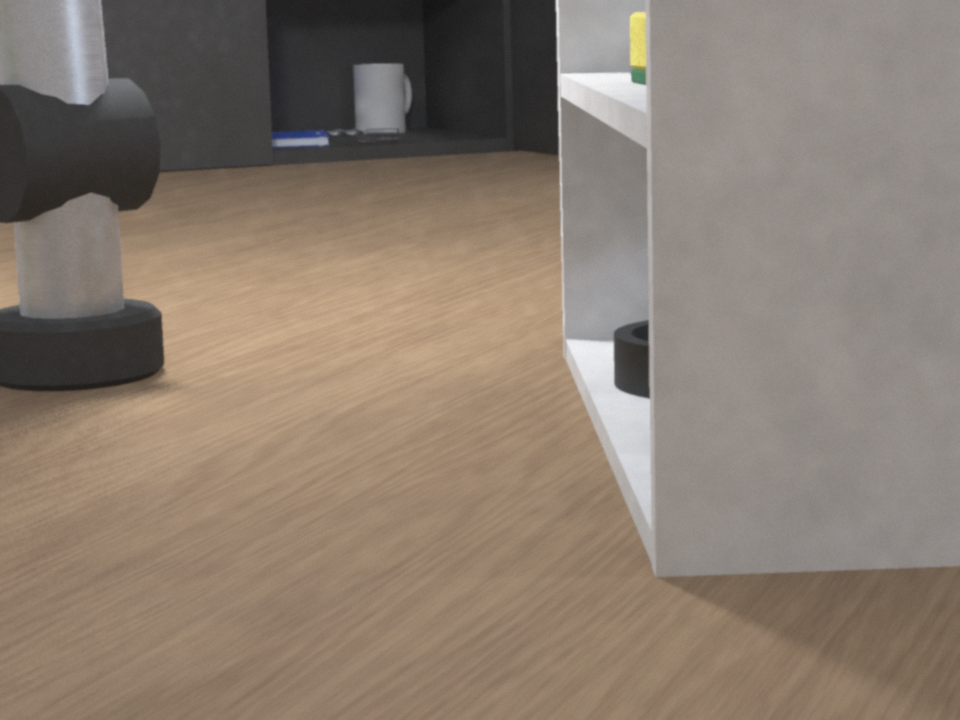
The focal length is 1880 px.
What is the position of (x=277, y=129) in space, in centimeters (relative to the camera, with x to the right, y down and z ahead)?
(-28.3, -32.2, 263.5)

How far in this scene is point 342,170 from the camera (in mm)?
2234

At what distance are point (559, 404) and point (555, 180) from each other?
1159 mm

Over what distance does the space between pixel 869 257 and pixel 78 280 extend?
1.604ft

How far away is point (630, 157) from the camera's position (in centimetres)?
98.2

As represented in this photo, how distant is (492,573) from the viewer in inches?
24.73

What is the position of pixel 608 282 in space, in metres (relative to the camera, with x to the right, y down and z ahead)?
(0.068, -0.041, 0.994)

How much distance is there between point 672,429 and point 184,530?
193 millimetres

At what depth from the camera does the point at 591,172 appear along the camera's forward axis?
0.983 m

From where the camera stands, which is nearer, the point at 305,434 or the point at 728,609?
the point at 728,609

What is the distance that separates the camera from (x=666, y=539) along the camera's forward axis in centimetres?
61.7

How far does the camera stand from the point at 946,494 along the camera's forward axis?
617 mm

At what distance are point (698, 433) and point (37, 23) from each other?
1.575 ft

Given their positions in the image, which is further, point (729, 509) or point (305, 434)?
point (305, 434)

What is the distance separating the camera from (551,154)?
2.384 meters

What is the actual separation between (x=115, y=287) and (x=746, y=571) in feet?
1.531

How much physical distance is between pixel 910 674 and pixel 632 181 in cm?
49.7

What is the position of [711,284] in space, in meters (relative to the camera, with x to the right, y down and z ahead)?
(0.074, -0.024, 0.602)

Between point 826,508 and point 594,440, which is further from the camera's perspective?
point 594,440

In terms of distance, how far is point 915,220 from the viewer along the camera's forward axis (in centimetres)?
60.0

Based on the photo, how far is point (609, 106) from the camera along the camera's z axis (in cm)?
72.6
